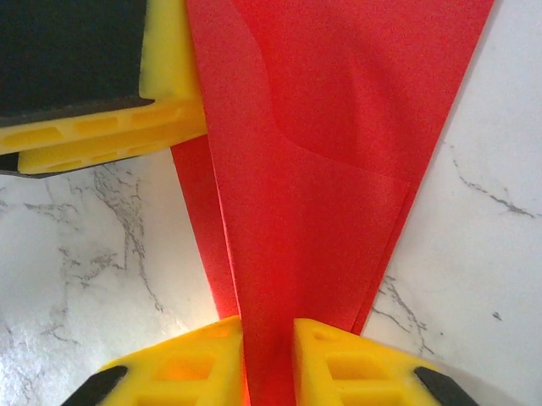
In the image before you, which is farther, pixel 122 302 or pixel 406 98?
pixel 122 302

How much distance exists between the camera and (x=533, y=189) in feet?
0.274

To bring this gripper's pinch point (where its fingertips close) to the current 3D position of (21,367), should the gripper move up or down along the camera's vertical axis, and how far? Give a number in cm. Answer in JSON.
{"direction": "down", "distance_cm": 2.6}

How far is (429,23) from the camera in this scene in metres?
0.095

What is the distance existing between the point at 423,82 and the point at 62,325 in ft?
0.484

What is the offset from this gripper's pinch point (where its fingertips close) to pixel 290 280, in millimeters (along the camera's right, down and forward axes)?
(5, -15, 1)

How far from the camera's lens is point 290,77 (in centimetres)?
10.7

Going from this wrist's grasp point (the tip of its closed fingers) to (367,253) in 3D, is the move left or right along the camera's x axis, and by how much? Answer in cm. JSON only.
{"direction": "right", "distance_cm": 2.6}

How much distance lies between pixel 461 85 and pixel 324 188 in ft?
0.156

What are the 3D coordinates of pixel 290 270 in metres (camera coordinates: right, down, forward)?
(0.005, 0.018, 0.094)

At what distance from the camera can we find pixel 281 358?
91 mm

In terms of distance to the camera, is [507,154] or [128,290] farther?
[128,290]

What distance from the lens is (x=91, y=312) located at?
120mm

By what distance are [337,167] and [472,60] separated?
4.8 centimetres

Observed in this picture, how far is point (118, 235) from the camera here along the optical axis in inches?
4.77

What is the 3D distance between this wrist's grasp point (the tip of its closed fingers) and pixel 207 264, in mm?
31

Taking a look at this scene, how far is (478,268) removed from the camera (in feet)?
0.277

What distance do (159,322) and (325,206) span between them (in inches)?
2.64

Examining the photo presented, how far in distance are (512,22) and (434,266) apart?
0.071 metres

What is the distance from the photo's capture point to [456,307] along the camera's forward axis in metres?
0.085

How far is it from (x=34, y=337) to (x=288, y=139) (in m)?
0.122

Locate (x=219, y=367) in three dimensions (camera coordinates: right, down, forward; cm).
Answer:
(-1.0, 3.1, 6.4)

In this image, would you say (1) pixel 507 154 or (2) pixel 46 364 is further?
(2) pixel 46 364

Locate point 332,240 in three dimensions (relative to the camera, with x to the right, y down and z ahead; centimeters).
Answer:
(1.8, 1.0, 9.5)

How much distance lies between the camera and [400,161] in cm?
9.2
